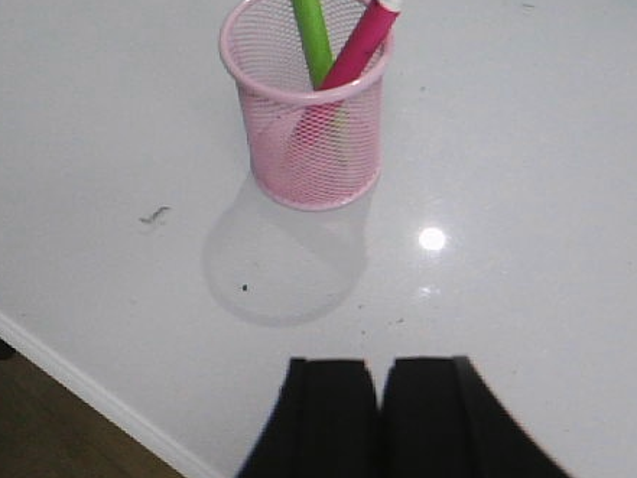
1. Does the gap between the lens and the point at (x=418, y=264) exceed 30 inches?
No
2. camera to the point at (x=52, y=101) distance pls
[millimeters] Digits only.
482
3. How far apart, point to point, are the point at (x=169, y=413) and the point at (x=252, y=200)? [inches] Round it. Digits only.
5
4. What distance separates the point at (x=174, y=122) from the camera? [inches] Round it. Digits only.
18
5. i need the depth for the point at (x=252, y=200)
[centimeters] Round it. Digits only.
43
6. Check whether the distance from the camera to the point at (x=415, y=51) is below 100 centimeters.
Yes
